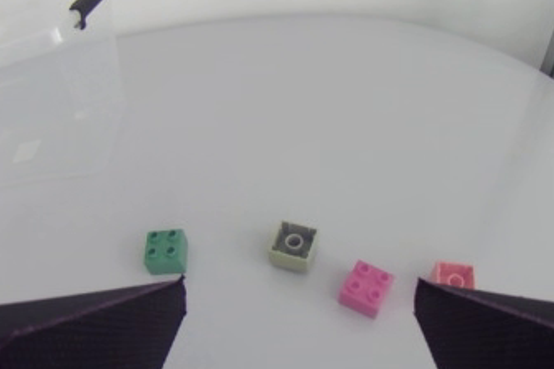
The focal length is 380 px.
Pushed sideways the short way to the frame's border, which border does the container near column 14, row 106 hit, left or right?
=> Left
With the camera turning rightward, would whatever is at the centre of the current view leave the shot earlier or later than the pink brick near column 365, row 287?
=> Earlier
